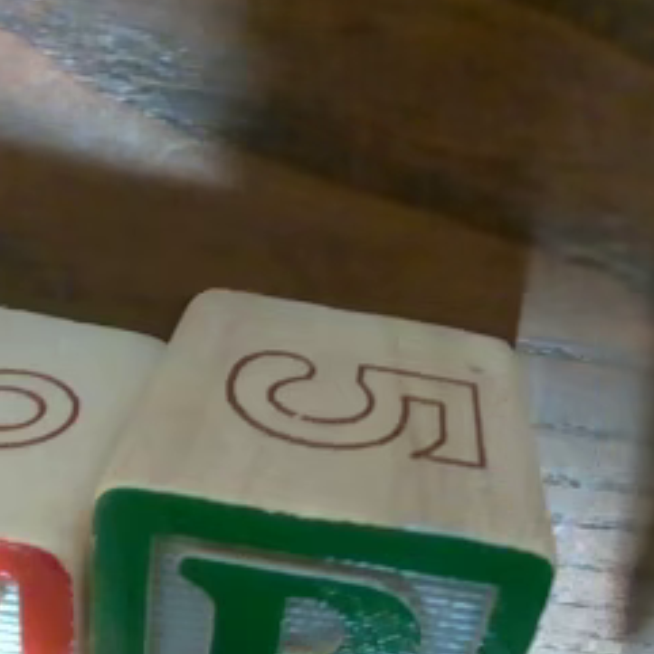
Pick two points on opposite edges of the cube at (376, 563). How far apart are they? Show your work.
True span ≈ 2.9 cm
Endpoints: (96, 522), (547, 589)
Span in pixels = √((547 − 96)² + (589 − 522)²) = 456 px
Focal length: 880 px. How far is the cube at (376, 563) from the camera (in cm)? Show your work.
Depth = focal length × true span ÷ span in pixels = 880 × 2.9 ÷ 456 = 5.6 cm
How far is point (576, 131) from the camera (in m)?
0.072
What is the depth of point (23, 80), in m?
0.070
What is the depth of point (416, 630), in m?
0.059
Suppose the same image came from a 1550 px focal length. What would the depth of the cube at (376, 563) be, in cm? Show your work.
Depth = focal length × true span ÷ span in pixels = 1550 × 2.9 ÷ 456 = 9.9 cm
